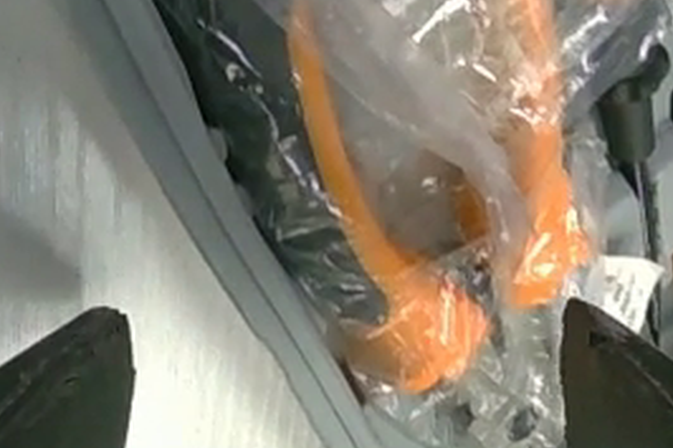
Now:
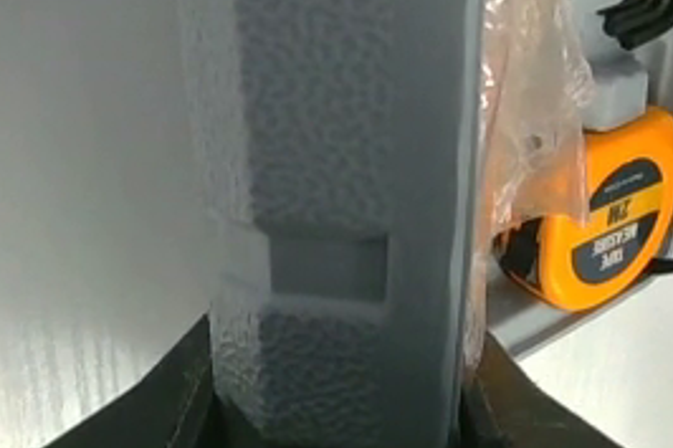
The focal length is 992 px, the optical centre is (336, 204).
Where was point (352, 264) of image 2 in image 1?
moved
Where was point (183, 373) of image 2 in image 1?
on the gripper
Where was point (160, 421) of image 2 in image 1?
on the gripper
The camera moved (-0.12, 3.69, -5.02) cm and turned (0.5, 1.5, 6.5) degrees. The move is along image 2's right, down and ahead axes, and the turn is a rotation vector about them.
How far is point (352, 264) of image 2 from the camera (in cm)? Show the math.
Match in image 1: it moved, so can't triangulate
Depth ≈ 9.1 cm
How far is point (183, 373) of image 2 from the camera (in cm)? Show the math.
Match in image 1: it moves with the camera, so can't triangulate
Depth ≈ 11.4 cm
